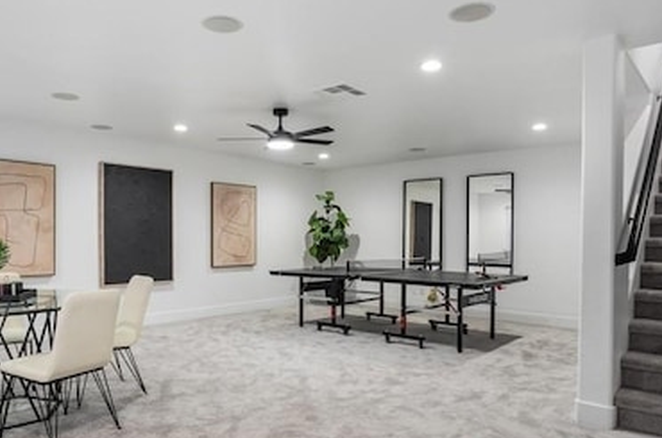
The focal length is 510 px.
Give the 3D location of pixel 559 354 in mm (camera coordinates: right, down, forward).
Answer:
(2153, 1316, 5017)

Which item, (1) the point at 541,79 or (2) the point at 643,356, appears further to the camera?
(1) the point at 541,79

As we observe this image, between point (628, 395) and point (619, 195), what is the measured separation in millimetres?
1215

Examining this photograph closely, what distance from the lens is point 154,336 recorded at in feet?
18.1

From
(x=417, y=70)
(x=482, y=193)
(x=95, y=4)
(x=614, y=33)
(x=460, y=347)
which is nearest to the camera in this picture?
(x=95, y=4)

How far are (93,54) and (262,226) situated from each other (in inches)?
184

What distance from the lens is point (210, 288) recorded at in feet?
23.1

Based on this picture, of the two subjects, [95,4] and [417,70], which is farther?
[417,70]

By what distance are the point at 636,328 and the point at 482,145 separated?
3.86 metres

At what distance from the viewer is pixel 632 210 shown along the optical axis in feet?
12.2

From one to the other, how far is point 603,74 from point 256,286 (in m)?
5.56

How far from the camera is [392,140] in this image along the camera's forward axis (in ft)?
21.7

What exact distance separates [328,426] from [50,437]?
1.54 metres

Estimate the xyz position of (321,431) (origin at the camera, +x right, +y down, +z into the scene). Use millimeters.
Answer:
(-63, 1241, 2884)

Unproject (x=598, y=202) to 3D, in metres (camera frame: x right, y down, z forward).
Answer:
(1.56, -0.08, 3.22)

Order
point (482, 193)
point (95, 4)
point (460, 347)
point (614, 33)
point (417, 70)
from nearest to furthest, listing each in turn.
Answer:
point (95, 4), point (614, 33), point (417, 70), point (460, 347), point (482, 193)

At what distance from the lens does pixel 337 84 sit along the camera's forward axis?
14.0ft

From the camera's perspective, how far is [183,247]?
22.0ft

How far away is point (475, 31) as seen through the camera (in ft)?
10.7

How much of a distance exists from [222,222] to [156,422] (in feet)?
14.7

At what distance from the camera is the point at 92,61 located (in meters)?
3.55

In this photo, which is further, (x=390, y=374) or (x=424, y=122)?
(x=424, y=122)

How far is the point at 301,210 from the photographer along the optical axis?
858cm
